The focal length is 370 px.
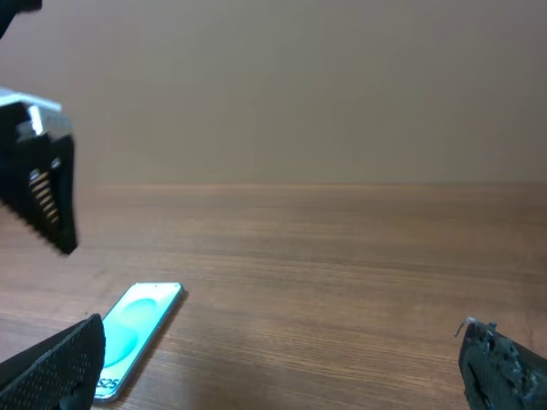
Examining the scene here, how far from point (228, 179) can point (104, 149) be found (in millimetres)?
285

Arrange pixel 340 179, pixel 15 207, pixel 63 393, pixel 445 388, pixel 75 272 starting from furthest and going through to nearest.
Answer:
pixel 340 179
pixel 75 272
pixel 445 388
pixel 15 207
pixel 63 393

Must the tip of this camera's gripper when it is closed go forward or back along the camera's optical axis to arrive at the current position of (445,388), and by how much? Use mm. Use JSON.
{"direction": "forward", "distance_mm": 179}

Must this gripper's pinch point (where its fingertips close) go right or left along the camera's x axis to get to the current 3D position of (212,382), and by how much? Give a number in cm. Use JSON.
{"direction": "left", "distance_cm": 5.4}

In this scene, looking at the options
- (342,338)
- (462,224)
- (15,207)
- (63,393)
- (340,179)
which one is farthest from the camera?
(340,179)

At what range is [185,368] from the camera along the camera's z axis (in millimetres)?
329

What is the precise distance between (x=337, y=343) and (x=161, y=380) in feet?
0.52

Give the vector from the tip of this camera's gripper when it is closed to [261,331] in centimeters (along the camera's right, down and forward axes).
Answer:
(-1.4, 8.8, 26.2)

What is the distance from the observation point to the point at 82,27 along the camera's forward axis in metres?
0.67

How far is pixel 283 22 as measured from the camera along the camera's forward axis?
1.828ft

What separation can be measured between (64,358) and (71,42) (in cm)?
77.3

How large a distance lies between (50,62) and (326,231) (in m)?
0.64

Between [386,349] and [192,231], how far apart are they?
1.125 ft

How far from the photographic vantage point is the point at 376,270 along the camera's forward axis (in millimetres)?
416

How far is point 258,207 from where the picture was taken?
2.001 feet

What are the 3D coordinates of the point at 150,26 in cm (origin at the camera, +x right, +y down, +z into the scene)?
(-20.7, -30.2, 62.8)

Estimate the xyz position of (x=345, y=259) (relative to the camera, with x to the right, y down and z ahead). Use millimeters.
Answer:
(88, 65, 445)

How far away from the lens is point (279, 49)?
57.6 centimetres

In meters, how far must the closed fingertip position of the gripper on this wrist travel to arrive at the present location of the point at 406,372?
0.24

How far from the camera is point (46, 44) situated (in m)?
0.71

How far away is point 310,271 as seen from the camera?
0.43 m

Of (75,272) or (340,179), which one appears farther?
(340,179)

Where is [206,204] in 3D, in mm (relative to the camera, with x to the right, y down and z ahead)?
(-116, -1, 650)

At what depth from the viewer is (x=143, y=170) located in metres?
0.78

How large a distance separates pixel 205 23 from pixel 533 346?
60.1 cm

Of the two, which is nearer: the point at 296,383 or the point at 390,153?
the point at 296,383

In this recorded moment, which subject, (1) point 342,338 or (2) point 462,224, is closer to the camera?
(1) point 342,338
